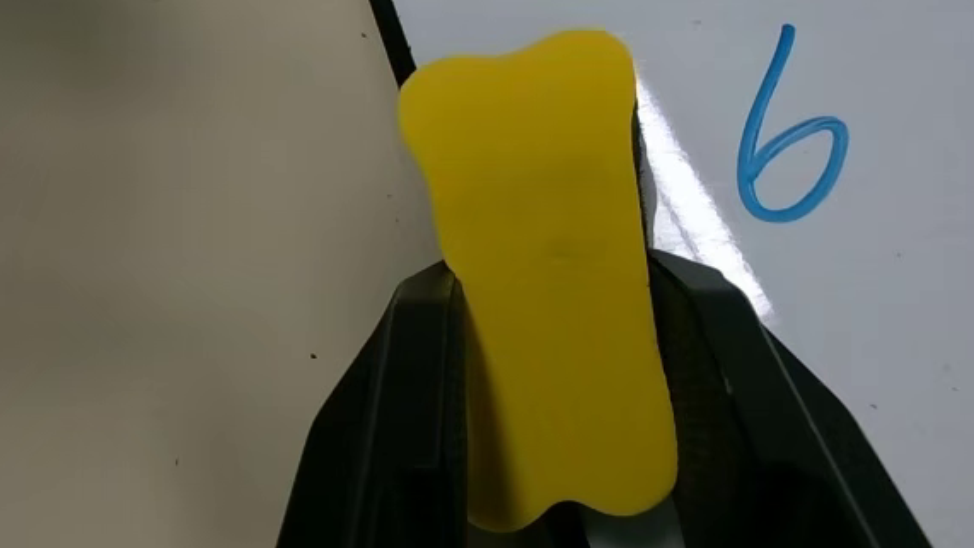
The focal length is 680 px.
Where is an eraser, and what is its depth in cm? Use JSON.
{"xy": [548, 274], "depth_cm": 8.6}
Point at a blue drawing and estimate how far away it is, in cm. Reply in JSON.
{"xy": [792, 135], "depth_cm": 10.9}
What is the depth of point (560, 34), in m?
0.094
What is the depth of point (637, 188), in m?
0.087
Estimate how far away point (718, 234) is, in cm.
10.7
